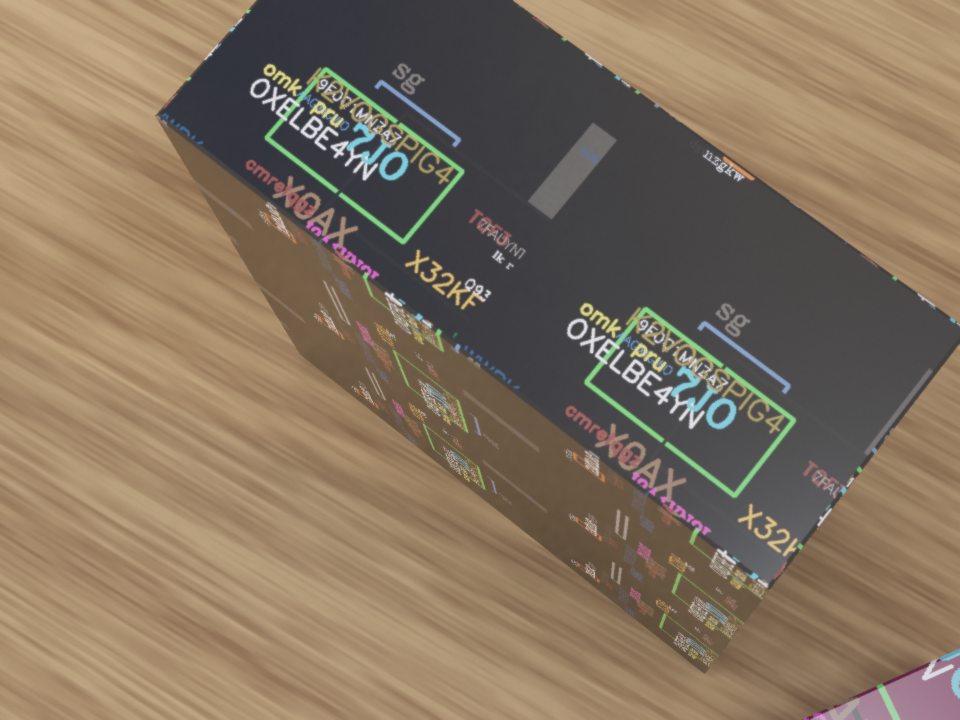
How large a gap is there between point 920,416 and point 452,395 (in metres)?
0.191

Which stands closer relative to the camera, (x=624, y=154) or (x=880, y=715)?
(x=624, y=154)

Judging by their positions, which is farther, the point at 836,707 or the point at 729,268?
the point at 836,707

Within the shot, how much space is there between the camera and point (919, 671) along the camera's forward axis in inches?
17.71

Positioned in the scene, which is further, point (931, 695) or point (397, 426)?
point (397, 426)

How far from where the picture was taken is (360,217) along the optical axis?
1.218 feet

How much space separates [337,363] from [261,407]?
5.4 centimetres

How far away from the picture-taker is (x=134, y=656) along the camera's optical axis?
553mm

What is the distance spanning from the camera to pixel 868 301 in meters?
0.362

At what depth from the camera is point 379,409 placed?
1.794 feet

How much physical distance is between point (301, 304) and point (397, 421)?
0.081 meters

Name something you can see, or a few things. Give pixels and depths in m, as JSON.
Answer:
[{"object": "box", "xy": [556, 291], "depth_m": 0.366}]

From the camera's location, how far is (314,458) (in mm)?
564

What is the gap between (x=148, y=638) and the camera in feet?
1.817

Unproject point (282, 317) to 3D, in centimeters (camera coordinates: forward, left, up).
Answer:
(52.1, 5.4, 1.2)

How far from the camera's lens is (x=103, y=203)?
58.6cm

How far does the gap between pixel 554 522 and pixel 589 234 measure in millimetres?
136

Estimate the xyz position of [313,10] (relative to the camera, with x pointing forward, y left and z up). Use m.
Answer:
(0.382, 0.033, 0.070)
